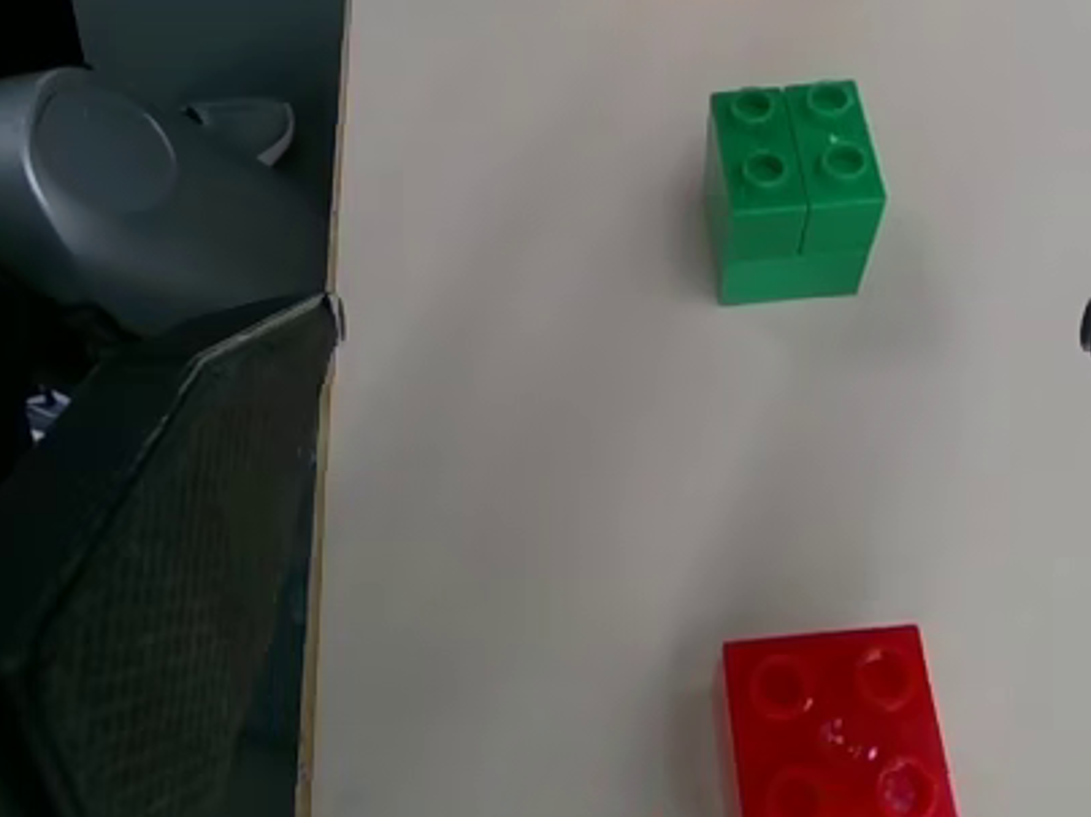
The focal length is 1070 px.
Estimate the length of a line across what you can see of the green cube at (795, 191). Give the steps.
Actual span: about 4.6 cm
Opposite edges: (787, 87), (805, 300)
Span in the image = sqrt((805 - 787)^2 + (300 - 87)^2) = 214 px
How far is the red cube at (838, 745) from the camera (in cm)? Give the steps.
Actual span: about 3.1 cm
Opposite edges: (729, 755), (939, 736)
Span in the image = sqrt((939 - 729)^2 + (755 - 736)^2) = 211 px
Depth = focal length * actual span / span in the image = 1070 * 3.1 / 211 = 15.7 cm
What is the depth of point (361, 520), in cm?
20.7
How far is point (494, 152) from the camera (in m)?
0.257
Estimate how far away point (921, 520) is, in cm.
20.7
